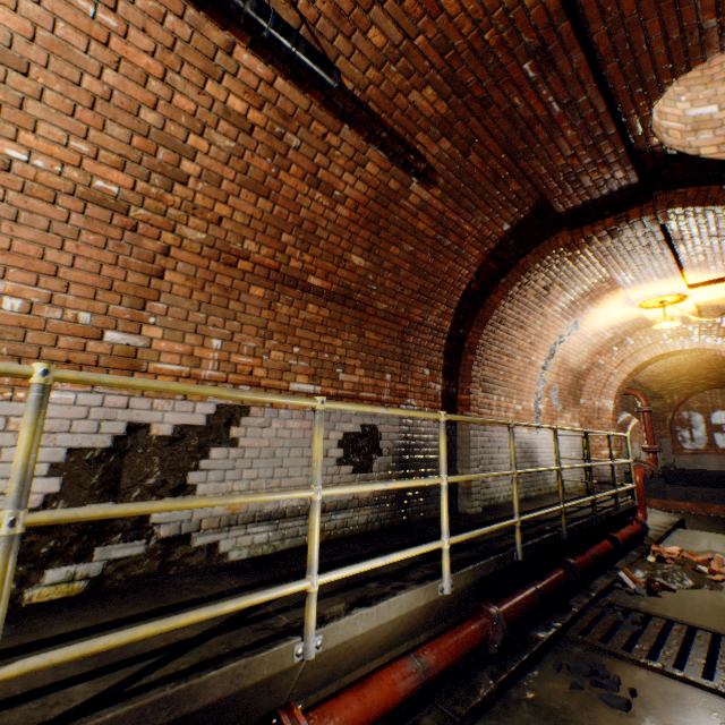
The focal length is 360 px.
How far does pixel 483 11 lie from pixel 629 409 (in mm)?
24395

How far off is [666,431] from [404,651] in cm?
2349

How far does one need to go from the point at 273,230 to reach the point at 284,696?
3.31 metres

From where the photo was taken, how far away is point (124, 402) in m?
2.65

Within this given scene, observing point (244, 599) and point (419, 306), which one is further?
point (419, 306)

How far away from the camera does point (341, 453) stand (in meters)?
3.91

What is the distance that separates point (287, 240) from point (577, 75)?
104 inches

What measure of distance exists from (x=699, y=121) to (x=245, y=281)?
15.3 ft

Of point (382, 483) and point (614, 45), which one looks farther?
point (614, 45)

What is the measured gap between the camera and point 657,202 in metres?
4.13

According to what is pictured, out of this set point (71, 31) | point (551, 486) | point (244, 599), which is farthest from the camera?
point (551, 486)

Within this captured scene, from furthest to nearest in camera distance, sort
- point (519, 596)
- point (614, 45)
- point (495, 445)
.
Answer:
point (495, 445), point (519, 596), point (614, 45)

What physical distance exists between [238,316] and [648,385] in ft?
62.8

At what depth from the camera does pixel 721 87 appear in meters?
3.55

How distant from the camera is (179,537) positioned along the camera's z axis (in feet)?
9.16

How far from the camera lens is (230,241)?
123 inches

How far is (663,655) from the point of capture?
3.49 m

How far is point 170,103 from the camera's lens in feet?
8.21

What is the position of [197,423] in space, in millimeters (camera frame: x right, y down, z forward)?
(-1341, 493, 2949)

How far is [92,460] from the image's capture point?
2.49 m

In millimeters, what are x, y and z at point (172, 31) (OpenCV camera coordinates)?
(-1193, -2083, 2279)

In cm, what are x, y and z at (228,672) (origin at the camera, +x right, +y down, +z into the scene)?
(-60, 138, 162)

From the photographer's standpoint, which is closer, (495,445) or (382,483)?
(382,483)
